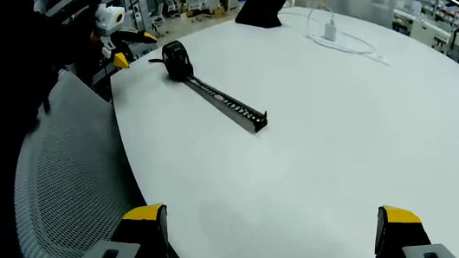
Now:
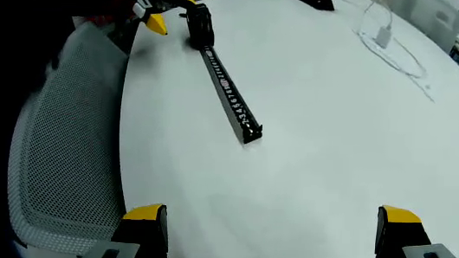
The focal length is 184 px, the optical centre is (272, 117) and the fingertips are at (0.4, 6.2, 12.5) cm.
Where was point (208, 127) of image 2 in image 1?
[217, 131]
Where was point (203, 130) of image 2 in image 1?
[214, 134]
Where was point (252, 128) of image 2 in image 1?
[258, 118]
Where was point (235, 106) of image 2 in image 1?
[236, 109]
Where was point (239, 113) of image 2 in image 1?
[242, 112]
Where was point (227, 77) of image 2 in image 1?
[218, 92]
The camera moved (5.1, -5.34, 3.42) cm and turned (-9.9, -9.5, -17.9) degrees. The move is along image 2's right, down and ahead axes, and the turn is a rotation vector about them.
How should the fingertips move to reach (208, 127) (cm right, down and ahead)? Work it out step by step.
Match in image 1: (217, 131)
Lens distortion: small
Without the rotation = (217, 131) rotated by (9.9, 9.5, 17.9) degrees = (252, 87)
Shift in x = 252 - 208 = 44 px
Pixels from centre = 252 - 272 = -20 px
Depth = (focal length * move right - pixels from centre * move ahead) / shift = (184 * 5.1 - (-20) * 3.42) / 44 = (938.4 - (-68.4)) / 44 = 1006.8 / 44 = 22.9 cm
Right of the camera ~ -8.4 cm
Down from the camera ~ 1.4 cm
Offset = (right, down, depth) - fingertips = (-8.4, 1.4, 22.9) - (0.4, 6.2, 12.5) = (-8.8, -4.8, 10.4) cm
Is that point where the fingertips would close? no
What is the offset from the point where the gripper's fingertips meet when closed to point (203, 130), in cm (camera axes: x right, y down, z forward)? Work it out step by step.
Match in image 1: (214, 134)
Lens distortion: small
Without the rotation = (214, 134) rotated by (9.9, 9.5, 17.9) degrees = (248, 89)
Shift in x = 248 - 203 = 45 px
Pixels from centre = 248 - 272 = -24 px
Depth = (focal length * move right - pixels from centre * move ahead) / shift = (184 * 5.1 - (-24) * 3.42) / 45 = (938.4 - (-82.08)) / 45 = 1020.48 / 45 = 22.7 cm
Right of the camera ~ -8.9 cm
Down from the camera ~ 1.7 cm
Offset = (right, down, depth) - fingertips = (-8.9, 1.7, 22.7) - (0.4, 6.2, 12.5) = (-9.3, -4.5, 10.2) cm
Is that point where the fingertips would close? no
